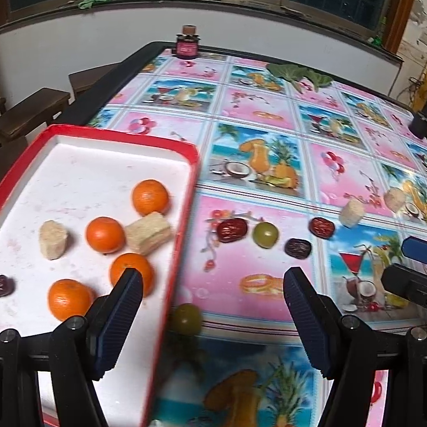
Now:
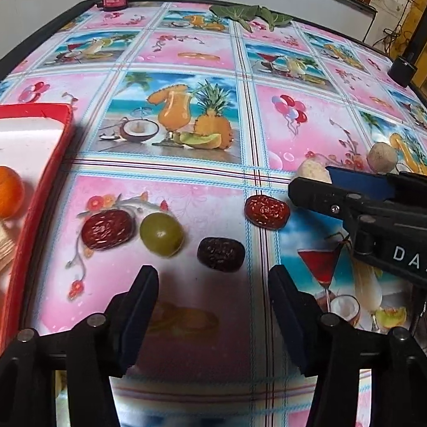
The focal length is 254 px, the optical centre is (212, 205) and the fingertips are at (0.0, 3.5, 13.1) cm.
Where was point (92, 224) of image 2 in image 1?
[224, 225]
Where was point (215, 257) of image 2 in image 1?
[296, 250]
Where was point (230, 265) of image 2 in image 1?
[304, 255]
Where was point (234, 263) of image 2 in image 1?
[306, 254]
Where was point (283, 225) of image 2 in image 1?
[330, 236]
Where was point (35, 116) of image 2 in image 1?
[161, 148]
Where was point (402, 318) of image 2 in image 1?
[405, 302]
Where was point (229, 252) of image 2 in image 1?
[304, 248]
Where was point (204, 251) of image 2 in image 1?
[289, 247]
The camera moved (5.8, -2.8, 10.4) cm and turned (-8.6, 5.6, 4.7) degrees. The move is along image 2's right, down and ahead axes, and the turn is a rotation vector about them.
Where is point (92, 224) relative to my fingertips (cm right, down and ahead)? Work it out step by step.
Same point in image 1: (224, 225)
Lens distortion: too large to triangulate
Depth ≈ 13.3 cm
Right of the camera ≈ -6.8 cm
Down from the camera ≈ 1.1 cm
Offset = (right, down, depth) - fingertips = (-6.8, 1.1, 13.3) - (0.0, 3.5, 13.1) = (-6.8, -2.4, 0.2) cm
Between the fingers? no
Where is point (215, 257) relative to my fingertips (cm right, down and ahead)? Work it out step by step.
Same point in image 1: (296, 250)
Lens distortion: too large to triangulate
Depth ≈ 13.8 cm
Right of the camera = (x - centre x) * depth / focal length = (215 - 212) * 13.8 / 254 = 0.2 cm
Down from the camera = (y - centre y) * depth / focal length = (257 - 205) * 13.8 / 254 = 2.8 cm
Offset = (right, down, depth) - fingertips = (0.2, 2.8, 13.8) - (0.0, 3.5, 13.1) = (0.2, -0.7, 0.7) cm
Between the fingers? maybe
